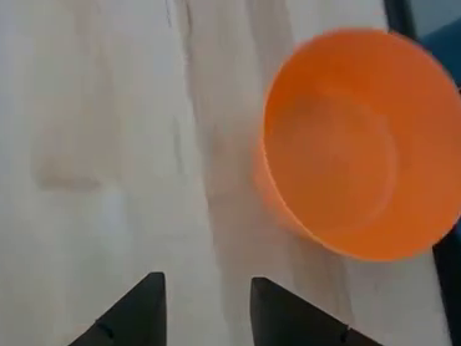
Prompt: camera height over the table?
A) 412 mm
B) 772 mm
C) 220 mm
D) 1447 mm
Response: C) 220 mm

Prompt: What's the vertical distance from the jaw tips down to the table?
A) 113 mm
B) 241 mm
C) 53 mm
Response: A) 113 mm

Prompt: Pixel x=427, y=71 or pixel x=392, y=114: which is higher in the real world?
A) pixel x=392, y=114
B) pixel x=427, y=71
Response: B) pixel x=427, y=71

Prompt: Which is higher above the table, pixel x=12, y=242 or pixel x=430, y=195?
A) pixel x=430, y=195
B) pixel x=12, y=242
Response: A) pixel x=430, y=195

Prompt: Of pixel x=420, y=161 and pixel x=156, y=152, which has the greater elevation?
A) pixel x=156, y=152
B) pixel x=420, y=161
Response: B) pixel x=420, y=161

